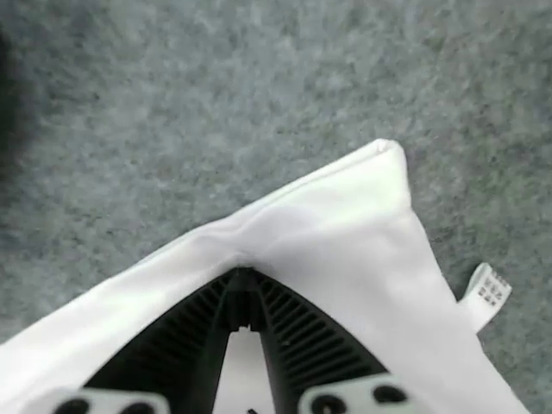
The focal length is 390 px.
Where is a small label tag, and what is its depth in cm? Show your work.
Location: (486, 289)
Opposite edges: (468, 308), (500, 276)
Size in the image = √((500 − 468)² + (308 − 276)²) = 45 px
Real size ≈ 1.4 cm
Distance from the camera = focal length × real size / size in the image = 390 × 1.4 / 45 = 12.1 cm
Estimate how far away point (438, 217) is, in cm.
11.2
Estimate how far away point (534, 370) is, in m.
0.135
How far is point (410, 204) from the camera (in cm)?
10.9
